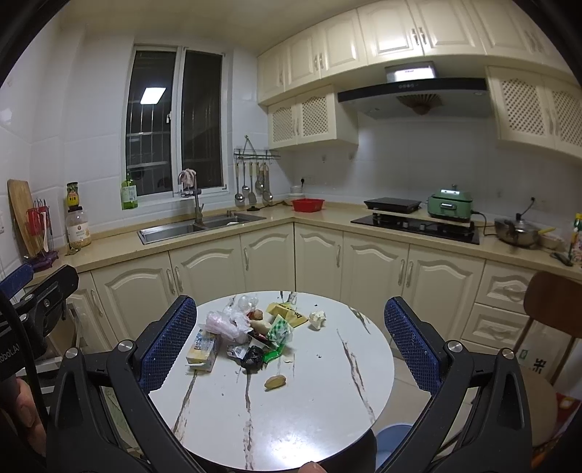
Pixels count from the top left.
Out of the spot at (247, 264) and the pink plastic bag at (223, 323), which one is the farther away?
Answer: the spot at (247, 264)
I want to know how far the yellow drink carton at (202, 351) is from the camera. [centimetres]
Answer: 39 cm
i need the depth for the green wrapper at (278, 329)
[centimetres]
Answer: 46 cm
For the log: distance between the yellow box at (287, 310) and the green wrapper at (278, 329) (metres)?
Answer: 0.09 m
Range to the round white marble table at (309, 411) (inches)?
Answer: 11 in
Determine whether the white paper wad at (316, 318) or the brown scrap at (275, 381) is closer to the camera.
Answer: the brown scrap
